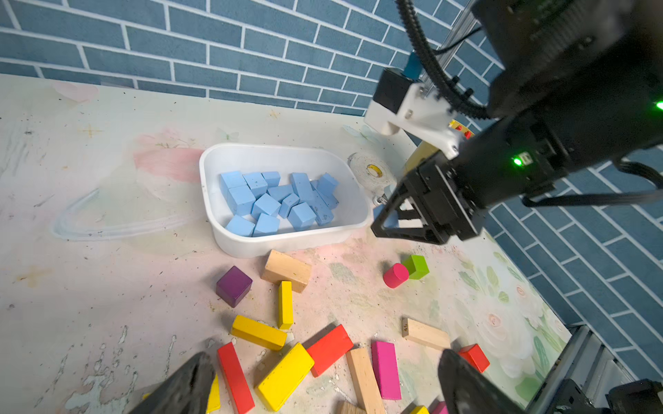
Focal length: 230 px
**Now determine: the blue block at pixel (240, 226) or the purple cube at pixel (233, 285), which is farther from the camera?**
It's the blue block.

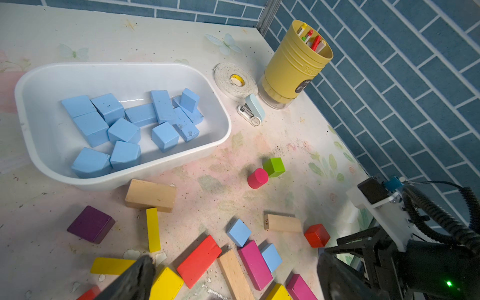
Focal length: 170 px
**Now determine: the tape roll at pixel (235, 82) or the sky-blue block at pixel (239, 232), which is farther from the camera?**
It's the tape roll.

